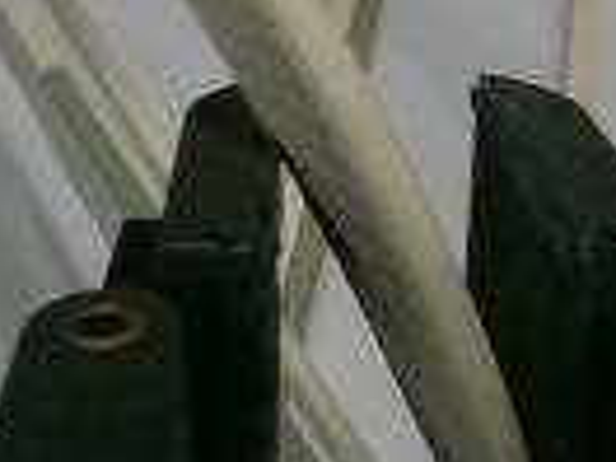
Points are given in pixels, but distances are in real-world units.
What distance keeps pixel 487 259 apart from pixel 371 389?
99 mm

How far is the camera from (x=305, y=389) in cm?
19.3

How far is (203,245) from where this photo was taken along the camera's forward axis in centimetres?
7.6

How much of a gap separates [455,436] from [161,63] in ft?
0.527

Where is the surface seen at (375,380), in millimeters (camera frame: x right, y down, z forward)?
(13, 27, 194)

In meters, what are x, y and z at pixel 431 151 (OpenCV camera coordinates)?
(0.027, -0.018, 0.221)

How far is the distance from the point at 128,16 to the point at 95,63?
0.052ft

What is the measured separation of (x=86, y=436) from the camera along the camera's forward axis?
61 mm

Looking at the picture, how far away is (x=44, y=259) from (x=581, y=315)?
14.8 cm

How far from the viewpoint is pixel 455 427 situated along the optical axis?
0.089m

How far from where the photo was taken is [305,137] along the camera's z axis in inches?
3.33

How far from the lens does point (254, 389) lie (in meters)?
0.080

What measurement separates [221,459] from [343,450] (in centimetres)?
10.9

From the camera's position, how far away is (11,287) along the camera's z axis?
0.664 feet

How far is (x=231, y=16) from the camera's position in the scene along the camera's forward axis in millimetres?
82

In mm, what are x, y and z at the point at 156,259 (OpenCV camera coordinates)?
(-11, 2, 78)

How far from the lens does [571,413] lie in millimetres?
81
